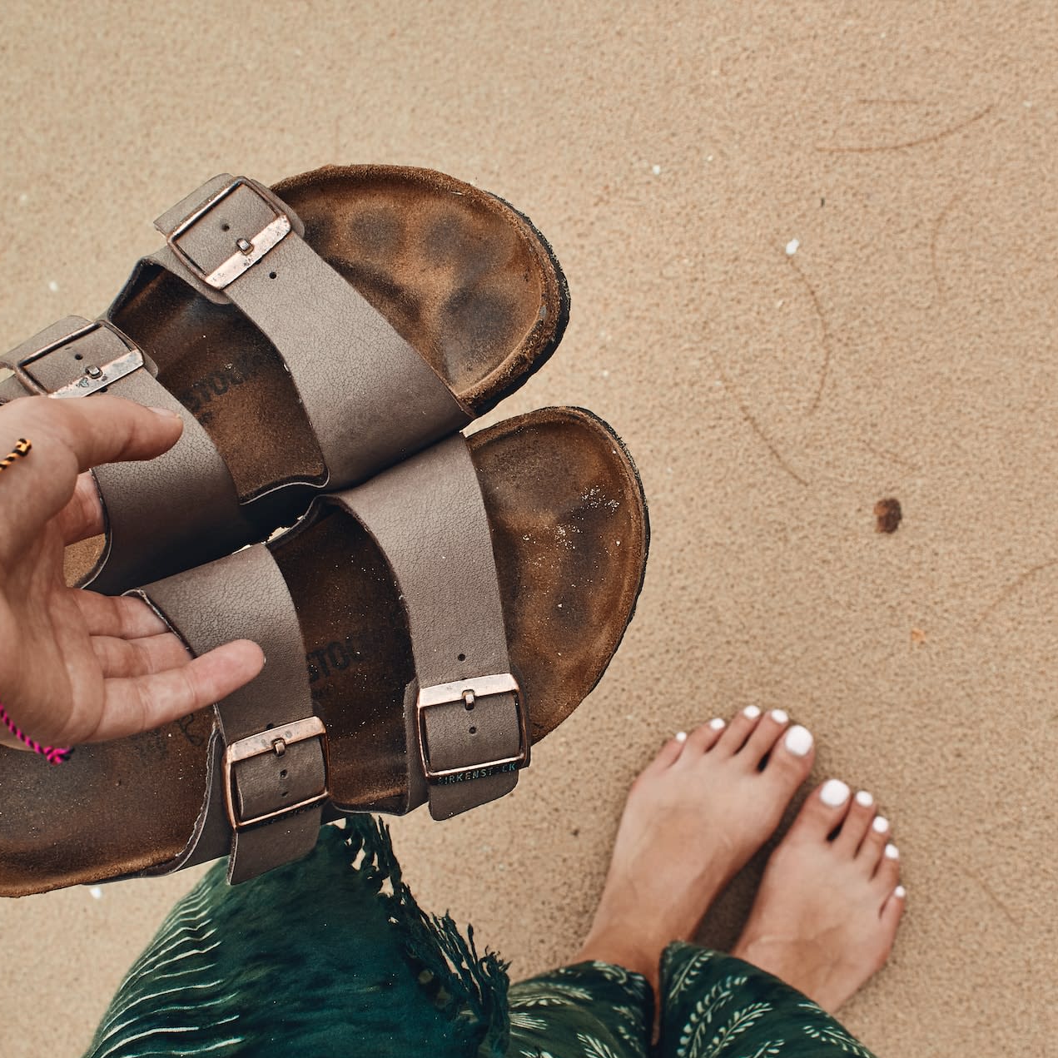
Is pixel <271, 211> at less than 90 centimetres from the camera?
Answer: Yes
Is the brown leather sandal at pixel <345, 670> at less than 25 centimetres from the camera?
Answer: No
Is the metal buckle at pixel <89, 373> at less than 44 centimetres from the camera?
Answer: Yes
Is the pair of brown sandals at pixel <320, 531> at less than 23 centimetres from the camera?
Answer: No
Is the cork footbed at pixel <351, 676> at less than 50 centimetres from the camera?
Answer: Yes
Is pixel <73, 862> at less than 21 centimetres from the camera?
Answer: No
